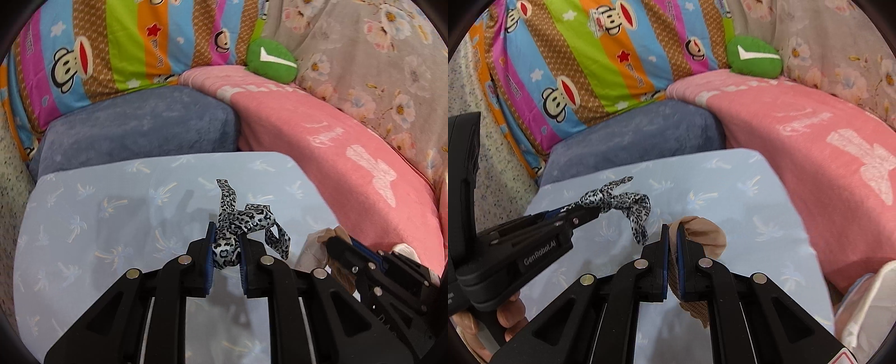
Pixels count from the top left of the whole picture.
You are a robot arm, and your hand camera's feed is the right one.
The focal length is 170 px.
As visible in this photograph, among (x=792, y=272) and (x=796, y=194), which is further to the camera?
(x=796, y=194)

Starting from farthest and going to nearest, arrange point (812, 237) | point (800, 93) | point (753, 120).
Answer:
point (800, 93), point (753, 120), point (812, 237)

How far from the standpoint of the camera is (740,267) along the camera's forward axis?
7.58 inches

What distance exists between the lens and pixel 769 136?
1.177 ft

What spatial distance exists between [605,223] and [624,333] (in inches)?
10.86

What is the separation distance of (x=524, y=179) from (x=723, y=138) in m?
0.95

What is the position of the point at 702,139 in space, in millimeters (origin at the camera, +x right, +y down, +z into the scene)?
(106, -179, 619)

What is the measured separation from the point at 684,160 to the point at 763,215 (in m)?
0.21

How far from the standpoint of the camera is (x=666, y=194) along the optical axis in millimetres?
316

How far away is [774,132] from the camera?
0.34m

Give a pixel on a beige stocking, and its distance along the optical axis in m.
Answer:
[706,232], 0.120 m

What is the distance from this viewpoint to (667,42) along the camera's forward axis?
0.65 metres

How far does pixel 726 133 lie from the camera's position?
57.8cm

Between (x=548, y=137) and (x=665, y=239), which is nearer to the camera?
(x=665, y=239)

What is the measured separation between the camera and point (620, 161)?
1.764 feet

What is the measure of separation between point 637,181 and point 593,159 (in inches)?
10.08

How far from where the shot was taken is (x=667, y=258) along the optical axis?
0.08 m

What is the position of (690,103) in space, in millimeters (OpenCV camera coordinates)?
(75, -377, 709)
